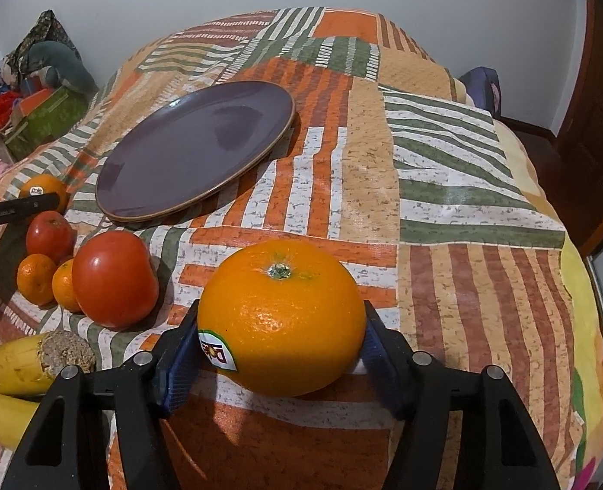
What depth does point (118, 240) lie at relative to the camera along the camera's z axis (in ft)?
0.351

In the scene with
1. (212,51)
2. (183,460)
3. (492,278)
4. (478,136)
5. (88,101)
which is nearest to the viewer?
(183,460)

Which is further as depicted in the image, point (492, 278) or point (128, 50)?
point (128, 50)

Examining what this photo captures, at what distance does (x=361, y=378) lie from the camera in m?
0.096

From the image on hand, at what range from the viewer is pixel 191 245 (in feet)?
0.463

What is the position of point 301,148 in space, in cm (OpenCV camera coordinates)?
(0.1, -6.9, 18.5)

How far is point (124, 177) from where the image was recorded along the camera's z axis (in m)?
0.197

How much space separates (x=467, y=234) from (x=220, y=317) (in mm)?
139

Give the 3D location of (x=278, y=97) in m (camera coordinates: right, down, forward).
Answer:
(-0.018, -0.127, 0.206)

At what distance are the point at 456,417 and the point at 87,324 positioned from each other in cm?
18.9

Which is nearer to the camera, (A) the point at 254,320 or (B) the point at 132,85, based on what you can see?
(A) the point at 254,320

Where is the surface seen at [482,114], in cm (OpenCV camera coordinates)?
(19.6, -13.6, 21.2)

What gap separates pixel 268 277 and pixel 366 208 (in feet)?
0.280

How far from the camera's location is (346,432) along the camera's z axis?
83 mm

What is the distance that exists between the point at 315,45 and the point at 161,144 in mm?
261

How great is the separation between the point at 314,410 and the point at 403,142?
171mm

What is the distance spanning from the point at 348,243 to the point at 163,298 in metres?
0.104

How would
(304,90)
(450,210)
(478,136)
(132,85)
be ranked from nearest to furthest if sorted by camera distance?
(450,210) < (478,136) < (304,90) < (132,85)

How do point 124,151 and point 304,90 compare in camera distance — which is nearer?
point 124,151

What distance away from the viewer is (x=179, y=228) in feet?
0.494

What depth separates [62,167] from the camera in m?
0.238

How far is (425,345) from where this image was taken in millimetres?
102

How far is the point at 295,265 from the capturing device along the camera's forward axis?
8.9cm
